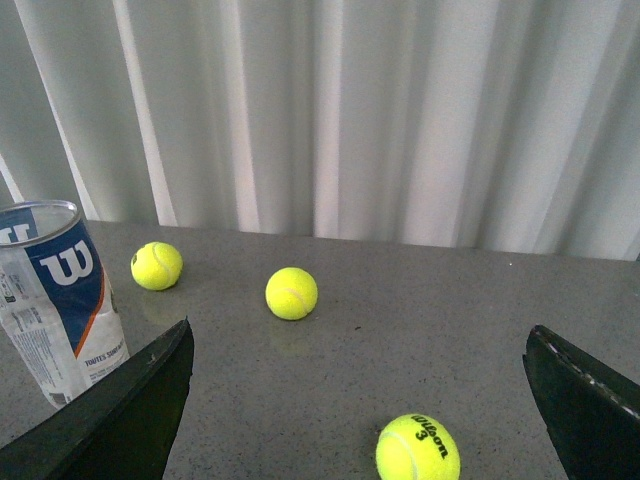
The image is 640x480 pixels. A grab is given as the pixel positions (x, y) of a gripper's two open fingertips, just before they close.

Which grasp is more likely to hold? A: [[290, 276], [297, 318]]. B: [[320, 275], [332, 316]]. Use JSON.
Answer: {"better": "A", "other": "misses"}

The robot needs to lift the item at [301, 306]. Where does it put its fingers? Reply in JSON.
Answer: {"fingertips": [[258, 300], [325, 288]]}

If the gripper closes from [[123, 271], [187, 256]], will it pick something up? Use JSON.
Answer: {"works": true}

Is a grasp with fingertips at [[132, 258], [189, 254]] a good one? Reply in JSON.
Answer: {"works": false, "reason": "slips"}

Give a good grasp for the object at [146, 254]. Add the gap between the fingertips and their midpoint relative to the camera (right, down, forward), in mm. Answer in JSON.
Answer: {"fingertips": [[126, 273], [187, 262]], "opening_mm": 83, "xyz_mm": [-231, 32, 564]}

